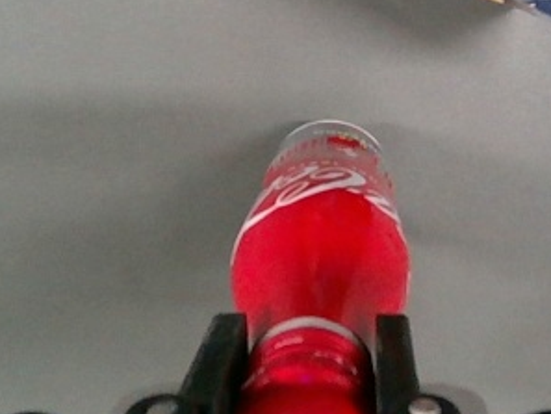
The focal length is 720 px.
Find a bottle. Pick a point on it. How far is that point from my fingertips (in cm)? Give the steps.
Where the fingertips would meet: pixel (301, 354), depth: about 15.5 cm
Bottle: pixel (320, 264), depth: about 18.2 cm
Forward = object depth - fingertip depth = 18.2 - 15.5 = 2.7 cm
Right of the fingertips: about 0.3 cm
Down from the fingertips: about -1.4 cm
Total distance = sqrt(forward^2 + right^2 + down^2) = sqrt(2.7^2 + 0.3^2 + (-1.4)^2) = 3.1 cm
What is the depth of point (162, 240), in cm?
35.6
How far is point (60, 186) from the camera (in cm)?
35.1
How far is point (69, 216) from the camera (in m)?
0.354
